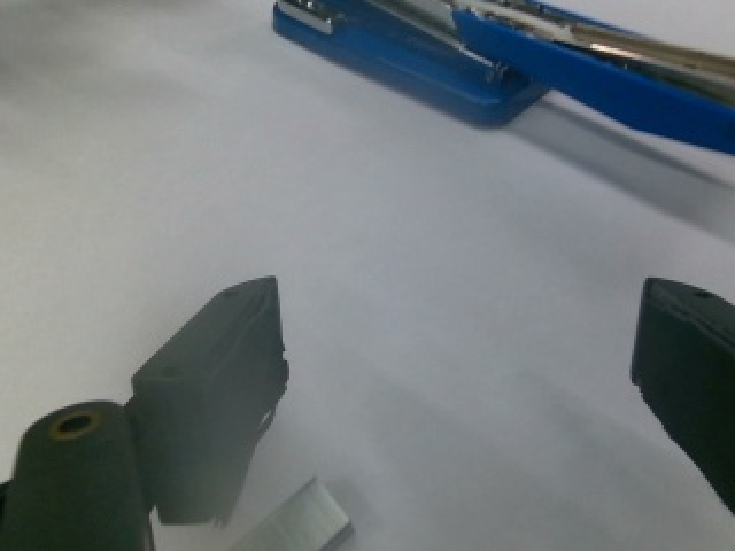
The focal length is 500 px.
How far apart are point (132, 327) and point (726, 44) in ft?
0.85

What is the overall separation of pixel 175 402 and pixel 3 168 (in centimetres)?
18.1

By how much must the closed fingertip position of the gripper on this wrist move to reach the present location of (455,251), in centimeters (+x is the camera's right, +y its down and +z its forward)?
(0.8, -1.4, 4.1)

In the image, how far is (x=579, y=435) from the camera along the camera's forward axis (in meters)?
0.12

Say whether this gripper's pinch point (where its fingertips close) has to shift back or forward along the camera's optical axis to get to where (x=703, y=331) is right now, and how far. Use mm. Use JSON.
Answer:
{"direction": "back", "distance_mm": 41}

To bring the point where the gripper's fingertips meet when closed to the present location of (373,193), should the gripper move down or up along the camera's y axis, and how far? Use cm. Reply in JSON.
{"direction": "up", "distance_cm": 3.4}

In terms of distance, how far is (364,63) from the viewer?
0.21 metres

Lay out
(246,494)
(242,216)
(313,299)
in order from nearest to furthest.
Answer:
(246,494) → (313,299) → (242,216)

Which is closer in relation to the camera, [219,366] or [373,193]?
[219,366]

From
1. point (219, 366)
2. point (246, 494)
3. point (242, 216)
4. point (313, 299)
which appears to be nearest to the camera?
point (219, 366)

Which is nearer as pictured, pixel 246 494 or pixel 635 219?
pixel 246 494

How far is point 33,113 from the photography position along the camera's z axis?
217mm

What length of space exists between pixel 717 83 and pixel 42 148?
0.764 feet

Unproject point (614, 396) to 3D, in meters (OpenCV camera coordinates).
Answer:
(0.062, 0.030, 0.120)

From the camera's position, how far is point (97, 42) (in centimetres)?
24.9

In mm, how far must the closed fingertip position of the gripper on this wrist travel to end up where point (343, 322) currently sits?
40

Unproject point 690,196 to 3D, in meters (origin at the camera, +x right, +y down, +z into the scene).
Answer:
(0.107, -0.026, 0.156)

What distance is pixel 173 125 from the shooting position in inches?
8.02

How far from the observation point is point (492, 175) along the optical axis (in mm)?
170

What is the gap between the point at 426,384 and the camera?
0.13 m

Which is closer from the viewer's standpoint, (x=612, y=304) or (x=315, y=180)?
(x=612, y=304)

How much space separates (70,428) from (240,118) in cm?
16.1

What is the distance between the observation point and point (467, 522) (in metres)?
0.11

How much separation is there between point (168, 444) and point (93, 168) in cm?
16.0

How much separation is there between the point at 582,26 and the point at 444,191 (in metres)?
0.07

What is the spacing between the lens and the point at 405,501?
111 mm

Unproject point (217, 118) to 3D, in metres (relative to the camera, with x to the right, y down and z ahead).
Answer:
(-0.059, -0.062, 0.203)
